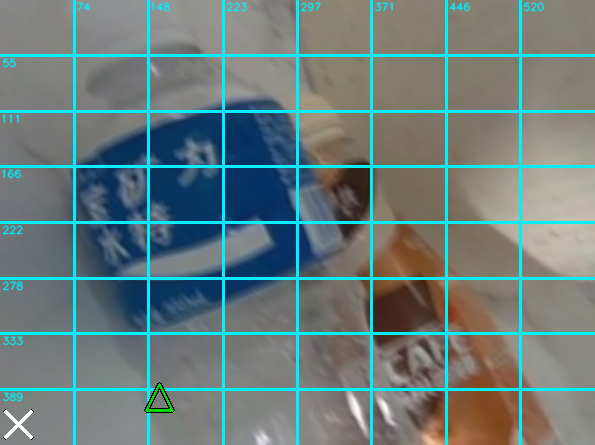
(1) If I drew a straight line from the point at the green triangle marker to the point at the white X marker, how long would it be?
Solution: 4.2cm.
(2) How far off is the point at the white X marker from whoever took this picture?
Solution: 22.5cm.
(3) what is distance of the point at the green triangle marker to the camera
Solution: 25.5cm.
